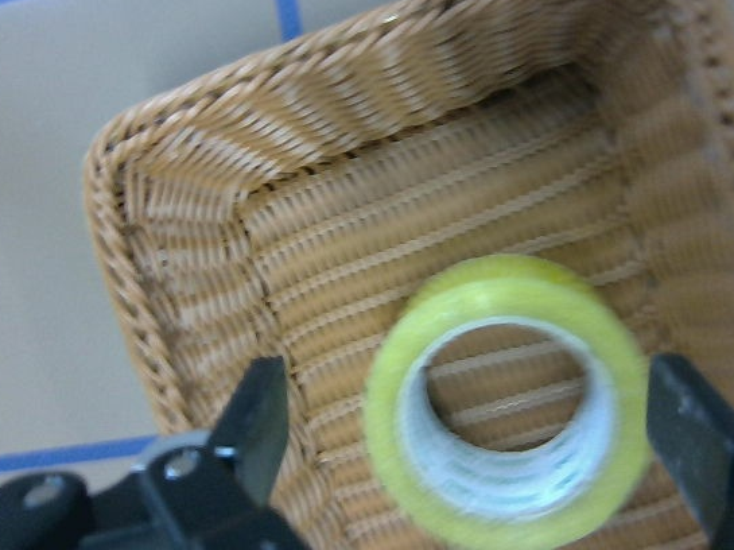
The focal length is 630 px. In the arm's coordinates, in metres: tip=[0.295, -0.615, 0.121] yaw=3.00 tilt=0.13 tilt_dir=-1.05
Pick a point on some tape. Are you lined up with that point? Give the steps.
Tape: pixel (540, 496)
Going straight down, the gripper lands at: (473, 304)
Error right in the picture ≈ 0.026 m
Error up in the picture ≈ -0.081 m
Picture right, in the arm's axes = (cos(yaw), sin(yaw)) = (cos(3.00), sin(3.00)) = (-0.990, 0.141)
Picture up, in the arm's axes = (-sin(yaw), cos(yaw)) = (-0.141, -0.990)
Move = error right × picture right + error up × picture up = 0.026 × (-0.990, 0.141) + (-0.081) × (-0.141, -0.990) = (-0.014, 0.084) m
New position = tip + move = (0.295, -0.615) + (-0.014, 0.084) = (0.281, -0.531) m
Length of the move = √((-0.014)² + 0.084²) = 0.085 m
Lined up (within 0.02 m)? 0.085 ≥ 0.02, so no
